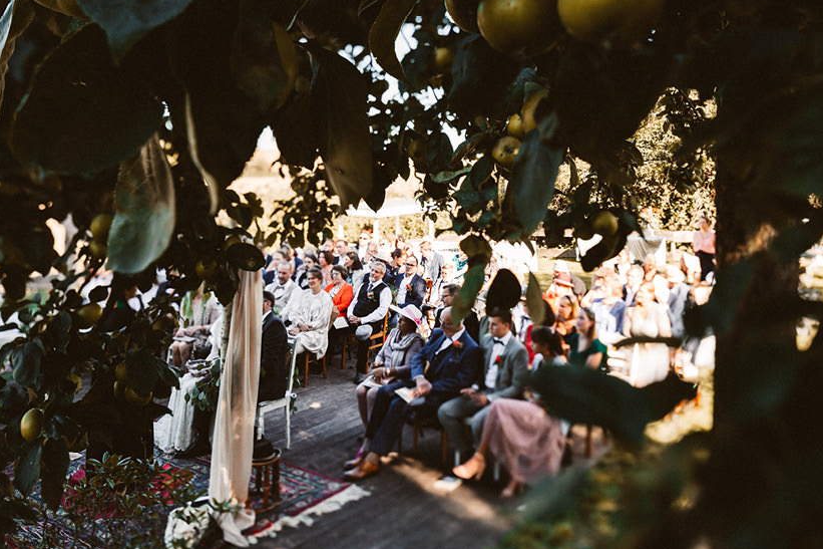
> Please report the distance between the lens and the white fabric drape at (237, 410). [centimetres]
440.6
